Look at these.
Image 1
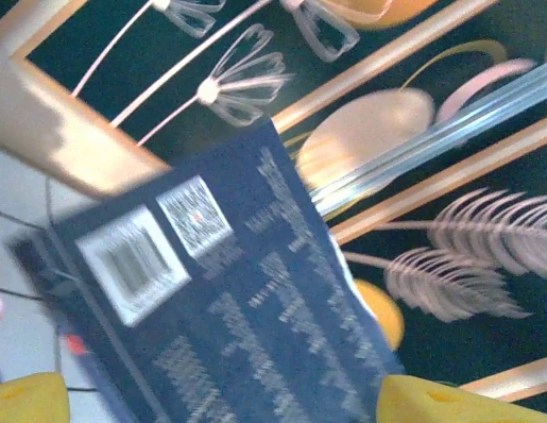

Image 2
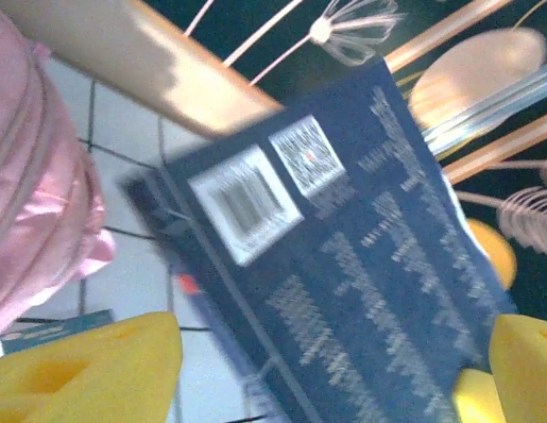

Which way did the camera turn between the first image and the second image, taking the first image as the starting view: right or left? Left
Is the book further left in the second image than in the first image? No
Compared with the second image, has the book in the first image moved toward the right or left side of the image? Left
